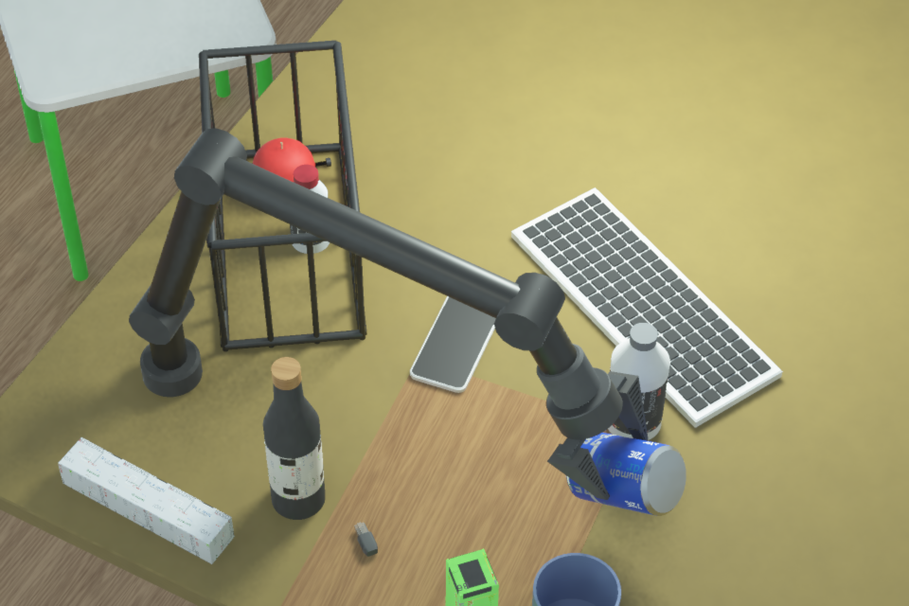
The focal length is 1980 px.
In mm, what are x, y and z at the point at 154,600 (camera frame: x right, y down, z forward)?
(-486, 482, 3212)

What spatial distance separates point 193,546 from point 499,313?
0.46 meters

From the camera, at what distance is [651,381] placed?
2171 millimetres

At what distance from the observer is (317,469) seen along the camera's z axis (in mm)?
2136

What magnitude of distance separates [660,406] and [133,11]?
158.3 cm

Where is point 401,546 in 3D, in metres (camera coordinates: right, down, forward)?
(-0.057, 0.266, 2.162)

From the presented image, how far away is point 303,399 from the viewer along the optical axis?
6.770 feet

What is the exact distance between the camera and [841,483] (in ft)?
7.28

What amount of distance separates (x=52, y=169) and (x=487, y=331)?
133.4cm

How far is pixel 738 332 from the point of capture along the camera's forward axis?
2.34 metres

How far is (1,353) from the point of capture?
3542mm

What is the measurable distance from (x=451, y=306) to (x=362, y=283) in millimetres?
145

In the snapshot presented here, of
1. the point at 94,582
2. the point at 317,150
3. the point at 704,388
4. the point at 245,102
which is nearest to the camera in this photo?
the point at 704,388

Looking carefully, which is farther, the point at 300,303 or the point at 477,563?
the point at 300,303

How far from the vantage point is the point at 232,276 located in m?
2.41

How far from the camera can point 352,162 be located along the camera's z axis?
7.475 ft

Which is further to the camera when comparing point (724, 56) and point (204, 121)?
point (724, 56)
